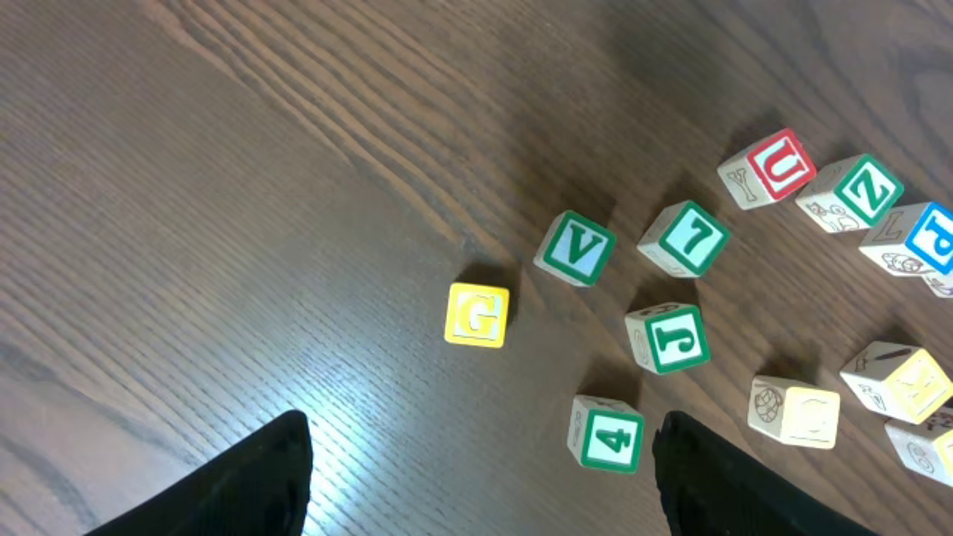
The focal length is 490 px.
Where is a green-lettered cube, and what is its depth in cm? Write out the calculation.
Position in the image: (606, 425)
Edges: (569, 429), (642, 440)
Apparent size = sqrt((642 - 569)^2 + (440 - 429)^2) = 74 px
Actual size: about 3.8 cm
Depth = focal length * actual size / apparent size = 490 * 3.8 / 74 = 25.2 cm
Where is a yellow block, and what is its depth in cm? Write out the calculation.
Position in the image: (478, 304)
Edges: (473, 344), (480, 286)
Apparent size = sqrt((480 - 473)^2 + (344 - 286)^2) = 58 px
Actual size: about 2.9 cm
Depth = focal length * actual size / apparent size = 490 * 2.9 / 58 = 24.5 cm
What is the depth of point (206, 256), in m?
0.270
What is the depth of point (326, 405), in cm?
27.1
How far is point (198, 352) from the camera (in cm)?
26.8
